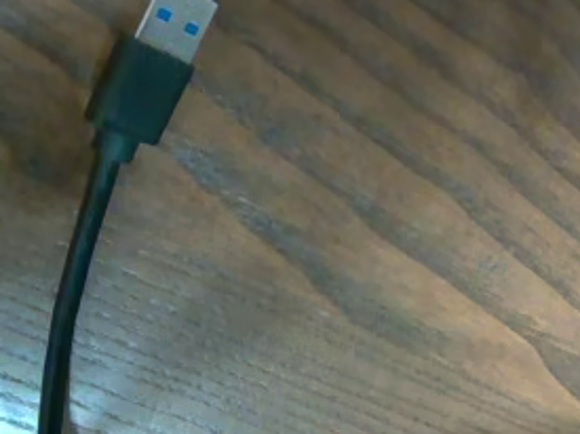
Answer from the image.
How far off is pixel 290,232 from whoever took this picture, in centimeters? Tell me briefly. From the viewpoint of this photo, pixel 290,232 is 15.2 cm away.
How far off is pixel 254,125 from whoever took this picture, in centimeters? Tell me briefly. From the viewpoint of this photo, pixel 254,125 is 14.6 cm away.
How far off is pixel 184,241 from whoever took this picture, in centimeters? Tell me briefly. From the viewpoint of this photo, pixel 184,241 is 14.7 cm away.
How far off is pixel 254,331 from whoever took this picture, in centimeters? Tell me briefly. From the viewpoint of this photo, pixel 254,331 is 15.4 cm away.
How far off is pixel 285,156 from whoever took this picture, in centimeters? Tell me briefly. From the viewpoint of this photo, pixel 285,156 is 14.9 cm away.
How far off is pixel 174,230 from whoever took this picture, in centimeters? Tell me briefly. From the viewpoint of this photo, pixel 174,230 is 14.6 cm away.
